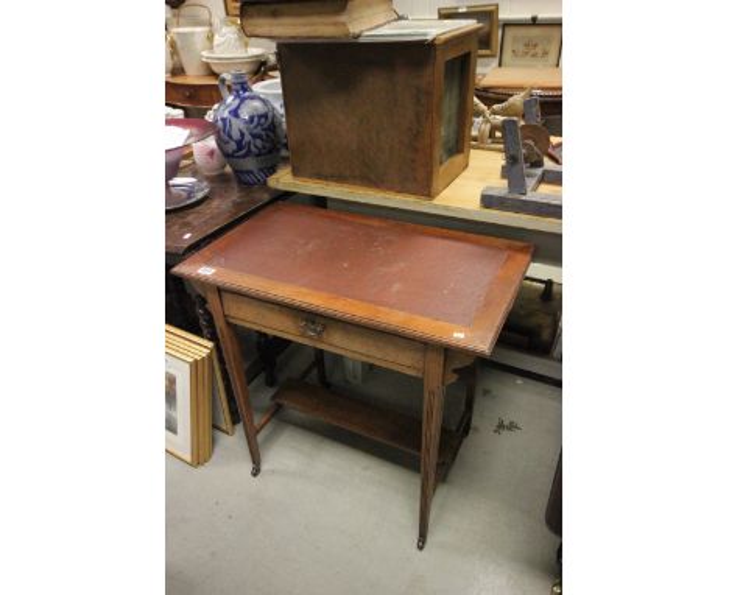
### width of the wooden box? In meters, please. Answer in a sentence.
The wooden box has a width of 0.4 metres.

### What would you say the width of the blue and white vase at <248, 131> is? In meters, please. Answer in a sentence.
From the image, the width of the blue and white vase at <248, 131> is estimated at 0.2 metres.

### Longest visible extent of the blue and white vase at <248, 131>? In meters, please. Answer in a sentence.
The actual length of the blue and white vase at <248, 131> is close to 0.3 metres.

